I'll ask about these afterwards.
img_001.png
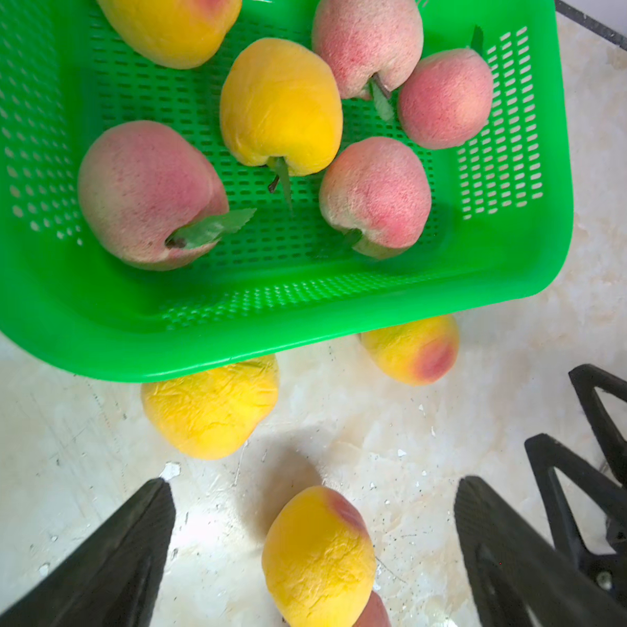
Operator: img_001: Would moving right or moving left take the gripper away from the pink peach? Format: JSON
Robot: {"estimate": "right"}
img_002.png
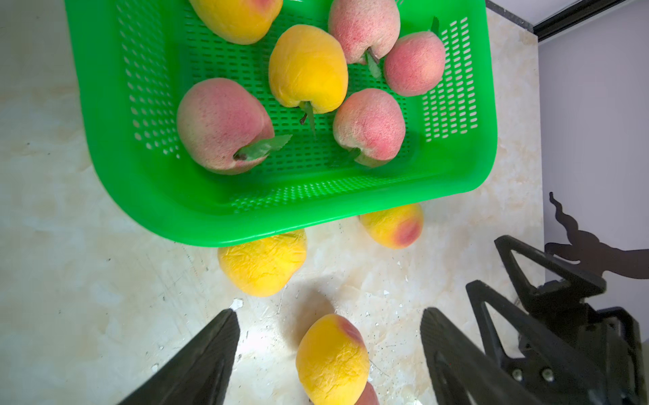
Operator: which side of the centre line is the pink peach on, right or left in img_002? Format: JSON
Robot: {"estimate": "left"}
